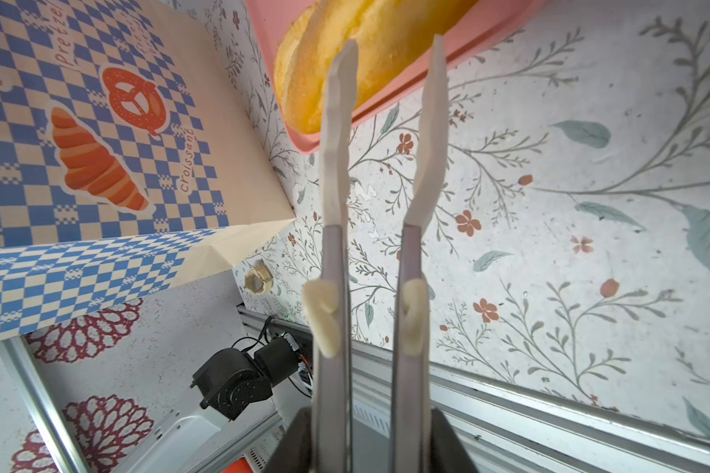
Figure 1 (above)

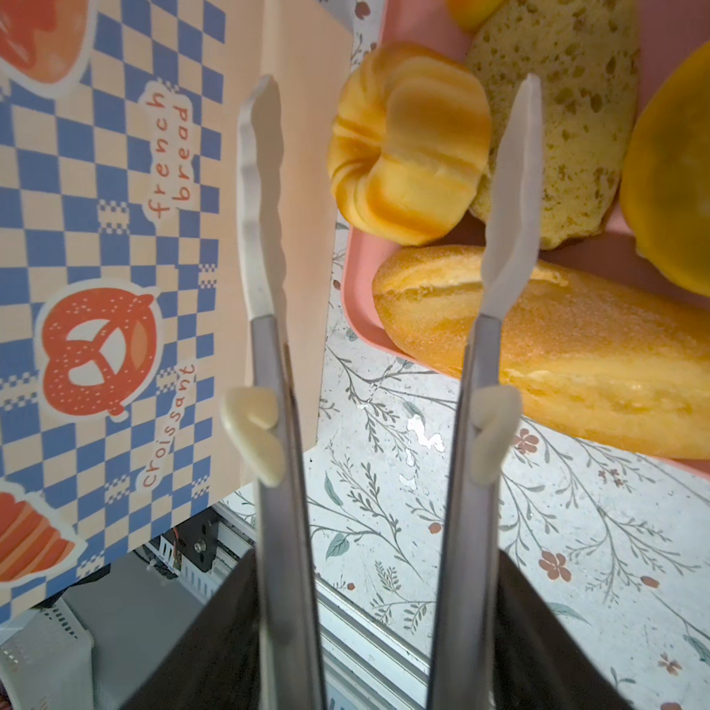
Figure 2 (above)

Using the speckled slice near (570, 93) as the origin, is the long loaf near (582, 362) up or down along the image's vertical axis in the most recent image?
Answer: Down.
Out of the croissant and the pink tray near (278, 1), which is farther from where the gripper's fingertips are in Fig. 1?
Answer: The pink tray.
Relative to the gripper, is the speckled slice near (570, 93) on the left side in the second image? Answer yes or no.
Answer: No.
